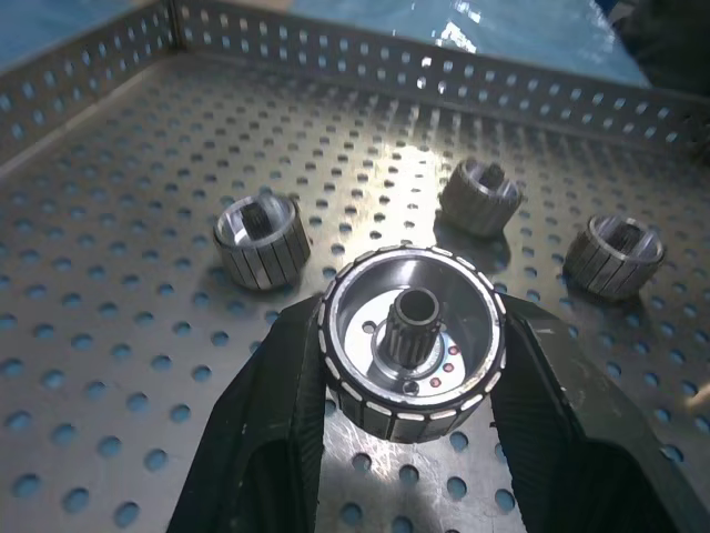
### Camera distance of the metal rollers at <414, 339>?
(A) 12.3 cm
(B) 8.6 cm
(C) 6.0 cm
(B)

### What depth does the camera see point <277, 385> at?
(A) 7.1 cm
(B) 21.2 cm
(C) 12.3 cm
(A)

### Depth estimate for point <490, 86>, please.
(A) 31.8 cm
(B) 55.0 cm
(A)

